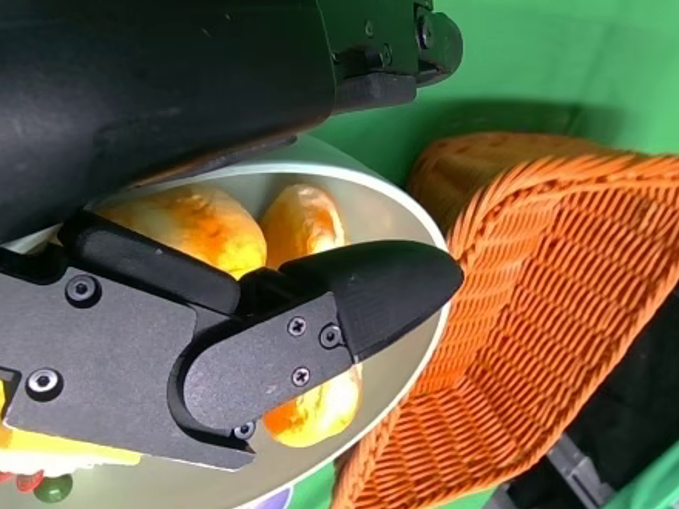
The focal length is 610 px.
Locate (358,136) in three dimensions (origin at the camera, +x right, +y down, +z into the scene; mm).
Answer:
(9, -52, 274)

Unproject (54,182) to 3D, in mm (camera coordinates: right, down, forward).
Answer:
(-33, -8, 71)

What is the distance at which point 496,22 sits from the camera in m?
0.268

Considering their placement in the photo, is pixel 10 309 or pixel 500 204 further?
pixel 500 204

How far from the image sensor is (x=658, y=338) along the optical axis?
2.698 feet

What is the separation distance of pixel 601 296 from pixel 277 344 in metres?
0.298

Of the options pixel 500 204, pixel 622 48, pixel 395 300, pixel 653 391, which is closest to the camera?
pixel 395 300

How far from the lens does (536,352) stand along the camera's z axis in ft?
1.305

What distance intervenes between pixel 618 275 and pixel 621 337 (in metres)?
0.039

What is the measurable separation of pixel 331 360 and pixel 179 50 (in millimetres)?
67

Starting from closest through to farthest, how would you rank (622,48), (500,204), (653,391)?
1. (500,204)
2. (622,48)
3. (653,391)

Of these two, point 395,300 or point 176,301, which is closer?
point 176,301

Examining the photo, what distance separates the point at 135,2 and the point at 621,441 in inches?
38.87

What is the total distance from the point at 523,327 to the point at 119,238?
34.3 cm

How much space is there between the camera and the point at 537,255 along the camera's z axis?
379 mm

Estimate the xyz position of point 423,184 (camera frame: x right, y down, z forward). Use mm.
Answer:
(39, -32, 284)

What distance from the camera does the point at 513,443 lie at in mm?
422

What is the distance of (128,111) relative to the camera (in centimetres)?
7.3

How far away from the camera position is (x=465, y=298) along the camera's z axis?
0.375m

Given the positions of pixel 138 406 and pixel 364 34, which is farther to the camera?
pixel 364 34

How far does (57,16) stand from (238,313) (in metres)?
0.062

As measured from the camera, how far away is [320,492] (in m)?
0.484

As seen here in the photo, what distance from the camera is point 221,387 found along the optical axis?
0.108 meters
